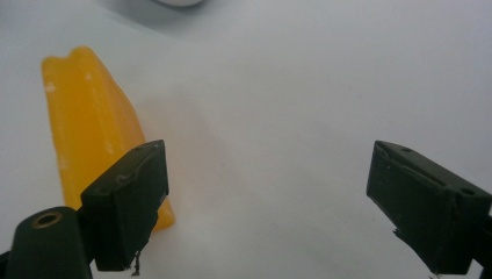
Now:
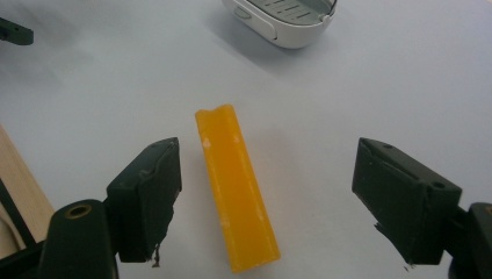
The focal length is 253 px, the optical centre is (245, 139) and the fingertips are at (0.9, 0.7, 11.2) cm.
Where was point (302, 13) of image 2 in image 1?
out of view
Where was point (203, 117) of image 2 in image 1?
[51, 64]
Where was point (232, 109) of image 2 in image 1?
[93, 55]
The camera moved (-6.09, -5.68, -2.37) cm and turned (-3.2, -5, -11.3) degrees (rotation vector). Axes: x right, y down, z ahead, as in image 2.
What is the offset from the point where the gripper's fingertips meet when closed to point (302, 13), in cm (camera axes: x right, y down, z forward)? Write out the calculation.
Same point in image 1: out of view, so can't triangulate
Depth by eye ≈ 26.5 cm
Right of the camera = (x - centre x) × depth / focal length = (302 - 245) × 26.5 / 253 = 6.0 cm
Down from the camera = (y - centre y) × depth / focal length = (13 - 139) × 26.5 / 253 = -13.2 cm
Offset = (right, down, depth) - fingertips = (6.0, -13.2, 26.5) - (0.9, 0.7, 11.2) = (5.1, -13.9, 15.3) cm
Would closing now pinch that exact spot? no
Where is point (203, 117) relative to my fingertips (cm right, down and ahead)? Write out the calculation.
Same point in image 1: (51, 64)
Lens distortion: small
With the camera's turn undone = (51, 64) rotated by (3.2, 5, 11.3) degrees = (99, 20)
Disparity in x = 99 - 203 = -104 px
Pixels from centre = 99 - 245 = -146 px
Depth = (focal length × move right - pixels from centre × move ahead) / disparity = (253 × (-6.09) - (-146) × (-2.37)) / (-104) = (-1540.77 - 346.02) / (-104) = -1886.79 / (-104) = 18.1 cm
Right of the camera = (x - centre x) × depth / focal length = (203 - 245) × 18.1 / 253 = -3.0 cm
Down from the camera = (y - centre y) × depth / focal length = (117 - 139) × 18.1 / 253 = -1.6 cm
Offset = (right, down, depth) - fingertips = (-3.0, -1.6, 18.1) - (0.9, 0.7, 11.2) = (-3.9, -2.3, 6.9) cm
Would closing now pinch that exact spot? no
